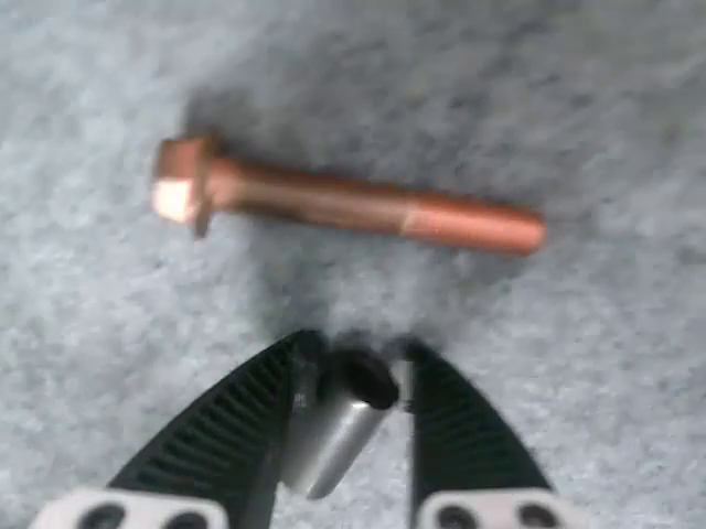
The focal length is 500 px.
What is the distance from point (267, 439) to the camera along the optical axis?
91 mm

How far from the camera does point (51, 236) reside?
0.102 metres

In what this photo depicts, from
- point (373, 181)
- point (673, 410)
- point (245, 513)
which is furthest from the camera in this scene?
point (673, 410)

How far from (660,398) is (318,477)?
0.090 meters

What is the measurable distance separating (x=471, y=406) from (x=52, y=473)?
0.375ft

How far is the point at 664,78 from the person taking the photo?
0.300 ft

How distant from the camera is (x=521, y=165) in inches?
3.88

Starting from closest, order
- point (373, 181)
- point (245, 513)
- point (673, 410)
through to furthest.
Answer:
1. point (245, 513)
2. point (373, 181)
3. point (673, 410)

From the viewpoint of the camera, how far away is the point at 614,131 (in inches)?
3.77

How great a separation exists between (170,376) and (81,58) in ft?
0.235

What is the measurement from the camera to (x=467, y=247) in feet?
0.336

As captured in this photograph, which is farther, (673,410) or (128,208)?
(673,410)

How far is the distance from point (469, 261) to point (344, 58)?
49mm

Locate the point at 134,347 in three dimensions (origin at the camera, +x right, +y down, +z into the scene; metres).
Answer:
(-0.050, 0.021, 0.116)

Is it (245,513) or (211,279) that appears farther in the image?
(211,279)

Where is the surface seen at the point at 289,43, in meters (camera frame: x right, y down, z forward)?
(-0.010, -0.037, 0.087)

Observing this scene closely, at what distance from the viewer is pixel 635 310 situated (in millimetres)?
116

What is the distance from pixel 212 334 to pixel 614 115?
9.5 centimetres

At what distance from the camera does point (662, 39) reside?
8.8 centimetres

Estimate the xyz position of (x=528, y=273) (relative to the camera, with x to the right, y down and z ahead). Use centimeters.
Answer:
(4.0, 0.4, 11.1)

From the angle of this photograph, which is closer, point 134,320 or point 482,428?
point 482,428

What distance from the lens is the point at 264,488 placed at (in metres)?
0.087

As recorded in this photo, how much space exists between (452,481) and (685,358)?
79 mm
